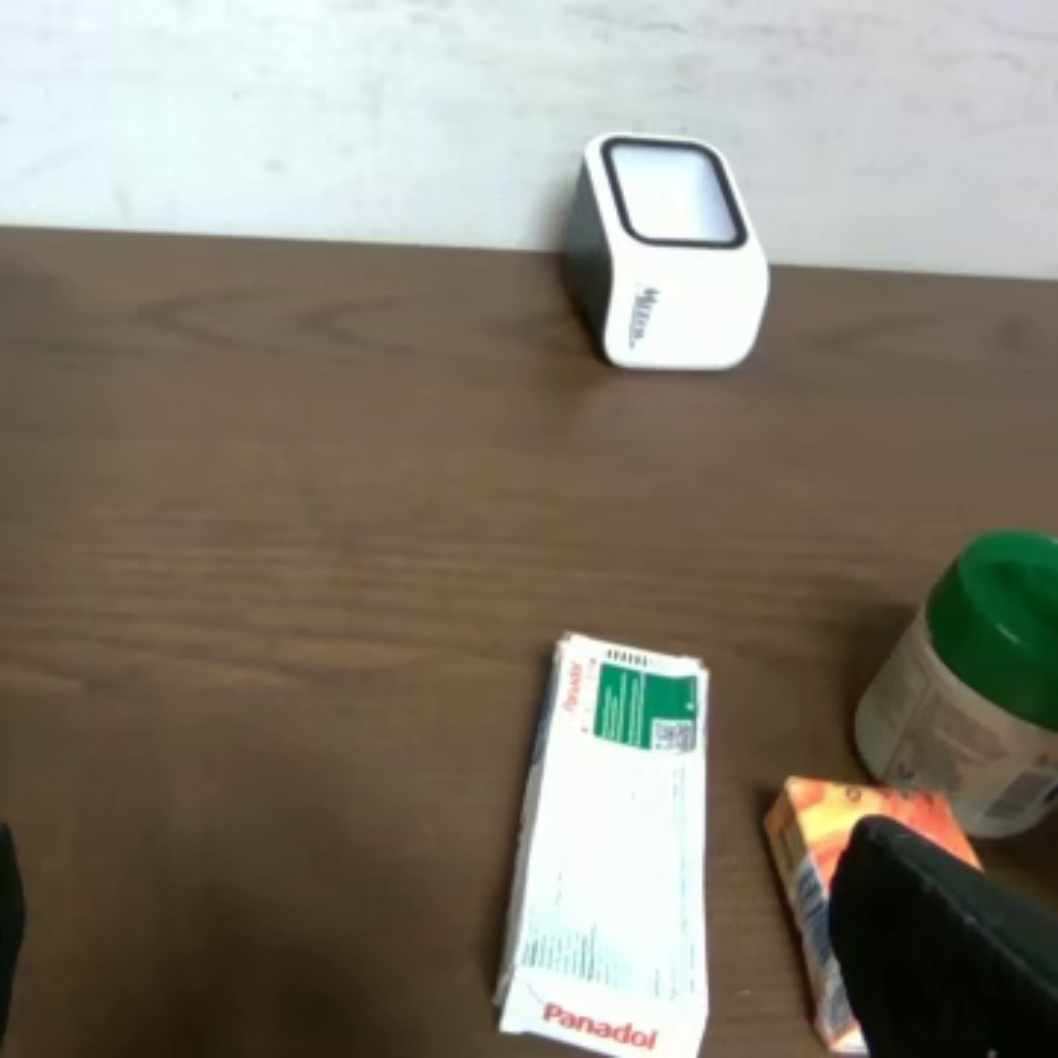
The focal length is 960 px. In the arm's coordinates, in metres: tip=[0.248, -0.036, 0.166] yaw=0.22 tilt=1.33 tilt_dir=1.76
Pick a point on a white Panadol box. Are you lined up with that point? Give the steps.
White Panadol box: pixel (606, 936)
Spot straight below the gripper: below the image
Gap right in the image ~ 0.069 m
Gap up in the image ~ 0.075 m
Image right, in the arm's axes = (cos(yaw), sin(yaw)) = (cos(0.22), sin(0.22)) = (0.976, 0.218)
Image up, in the arm's axes = (-sin(yaw), cos(yaw)) = (-0.218, 0.976)
Move = gap right * image right + gap up * image up = 0.069 * (0.976, 0.218) + 0.075 * (-0.218, 0.976) = (0.051, 0.088) m
Target = tip + move = (0.248, -0.036) + (0.051, 0.088) = (0.299, 0.052) m
Length of the move = sqrt(0.051**2 + 0.088**2) = 0.102 m
Lined up (within 0.02 m)? 0.102 >= 0.02, so no
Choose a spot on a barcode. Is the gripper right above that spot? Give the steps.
Barcode: pixel (671, 733)
Spot straight below the gripper: below the image
Gap right in the image ~ 0.100 m
Gap up in the image ~ 0.146 m
Image right, in the arm's axes = (cos(yaw), sin(yaw)) = (cos(0.22), sin(0.22)) = (0.976, 0.218)
Image up, in the arm's axes = (-sin(yaw), cos(yaw)) = (-0.218, 0.976)
Move = gap right * image right + gap up * image up = 0.100 * (0.976, 0.218) + 0.146 * (-0.218, 0.976) = (0.066, 0.164) m
Target = tip + move = (0.248, -0.036) + (0.066, 0.164) = (0.314, 0.128) m
Length of the move = sqrt(0.066**2 + 0.164**2) = 0.177 m
Lined up (within 0.02 m)? 0.177 >= 0.02, so no
